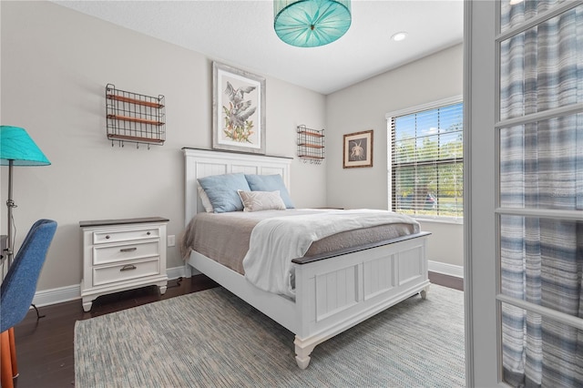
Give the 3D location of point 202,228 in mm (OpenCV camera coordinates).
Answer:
(-947, 364, 2805)

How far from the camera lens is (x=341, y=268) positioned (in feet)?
5.58

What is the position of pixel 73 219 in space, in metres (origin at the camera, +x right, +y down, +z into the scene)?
(-2.09, 0.25, 2.52)

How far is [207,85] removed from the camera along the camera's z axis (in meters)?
3.40

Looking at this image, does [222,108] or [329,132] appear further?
[329,132]

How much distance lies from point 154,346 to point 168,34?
3081 millimetres

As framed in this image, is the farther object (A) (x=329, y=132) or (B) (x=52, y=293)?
(A) (x=329, y=132)

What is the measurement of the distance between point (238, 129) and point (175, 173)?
105 centimetres

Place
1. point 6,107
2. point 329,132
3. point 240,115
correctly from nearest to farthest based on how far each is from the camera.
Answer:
point 6,107, point 240,115, point 329,132

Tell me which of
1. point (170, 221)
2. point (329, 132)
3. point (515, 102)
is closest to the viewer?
point (515, 102)

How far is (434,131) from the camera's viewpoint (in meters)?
3.41

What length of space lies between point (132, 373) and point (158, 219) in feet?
5.10

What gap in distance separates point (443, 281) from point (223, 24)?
368 centimetres

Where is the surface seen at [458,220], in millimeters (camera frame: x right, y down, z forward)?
(1986, 319, 3125)

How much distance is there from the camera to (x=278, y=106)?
4.14 metres

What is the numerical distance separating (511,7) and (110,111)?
3.19 m

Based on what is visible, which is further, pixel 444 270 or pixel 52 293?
pixel 444 270

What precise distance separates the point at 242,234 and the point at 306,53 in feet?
8.40

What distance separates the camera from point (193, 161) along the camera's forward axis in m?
3.22

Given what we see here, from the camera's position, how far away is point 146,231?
8.40ft

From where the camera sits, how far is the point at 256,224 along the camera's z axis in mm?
1992

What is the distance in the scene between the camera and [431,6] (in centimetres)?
253

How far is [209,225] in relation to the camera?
268 centimetres
